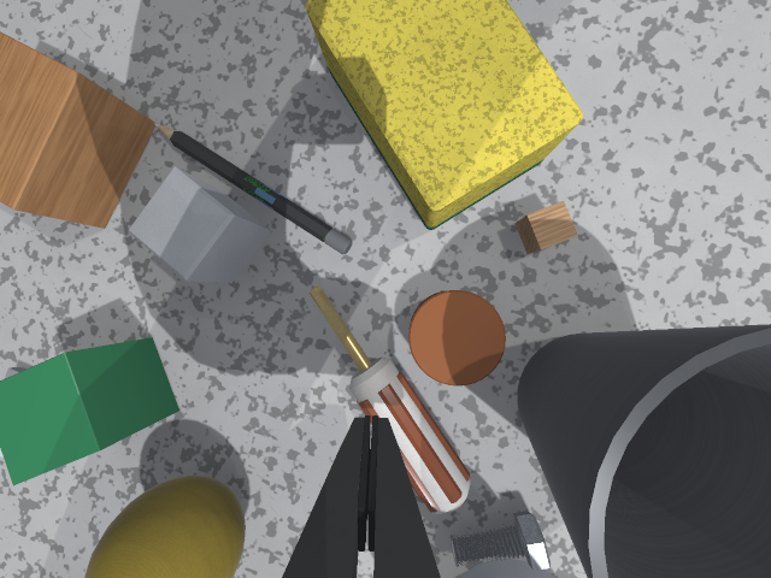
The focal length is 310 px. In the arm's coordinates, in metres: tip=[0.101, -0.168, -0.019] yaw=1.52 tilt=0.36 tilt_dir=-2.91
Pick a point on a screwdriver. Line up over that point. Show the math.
Screwdriver: at (406, 419)
Where the gripper would land: (378, 410)
Offset right in the picture ~ 0.012 m
Offset up in the picture ~ -0.003 m
Picture right, in the arm's axes = (cos(yaw), sin(yaw)) = (cos(1.52), sin(1.52)) = (0.051, 0.999)
Picture up, in the arm's axes = (-sin(yaw), cos(yaw)) = (-0.999, 0.051)
Move = offset right * picture right + offset up * picture up = 0.012 * (0.051, 0.999) + (-0.003) * (-0.999, 0.051) = (0.004, 0.012) m
Target = tip + move = (0.101, -0.168) + (0.004, 0.012) = (0.105, -0.156) m
Length of the move = sqrt(0.004**2 + 0.012**2) = 0.013 m
Lined up already (within 0.02 m)? 0.013 < 0.02, so yes
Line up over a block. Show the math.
Block: at (198, 230)
Where the gripper would land: (378, 410)
Offset right in the picture ~ -0.076 m
Offset up in the picture ~ 0.075 m
Picture right, in the arm's axes = (cos(yaw), sin(yaw)) = (cos(1.52), sin(1.52)) = (0.051, 0.999)
Picture up, in the arm's axes = (-sin(yaw), cos(yaw)) = (-0.999, 0.051)
Move = offset right * picture right + offset up * picture up = -0.076 * (0.051, 0.999) + 0.075 * (-0.999, 0.051) = (-0.079, -0.072) m
Target = tip + move = (0.101, -0.168) + (-0.079, -0.072) = (0.022, -0.240) m
Length of the move = sqrt((-0.079)**2 + (-0.072)**2) = 0.107 m
Lined up already (within 0.02 m)? 0.107 >= 0.02, so no
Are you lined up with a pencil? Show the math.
Pencil: at (258, 190)
Where the gripper would land: (378, 410)
Offset right in the picture ~ -0.064 m
Offset up in the picture ~ 0.101 m
Picture right, in the arm's axes = (cos(yaw), sin(yaw)) = (cos(1.52), sin(1.52)) = (0.051, 0.999)
Picture up, in the arm's axes = (-sin(yaw), cos(yaw)) = (-0.999, 0.051)
Move = offset right * picture right + offset up * picture up = -0.064 * (0.051, 0.999) + 0.101 * (-0.999, 0.051) = (-0.104, -0.059) m
Target = tip + move = (0.101, -0.168) + (-0.104, -0.059) = (-0.003, -0.227) m
Length of the move = sqrt((-0.104)**2 + (-0.059)**2) = 0.120 m
Lined up (within 0.02 m)? 0.120 >= 0.02, so no
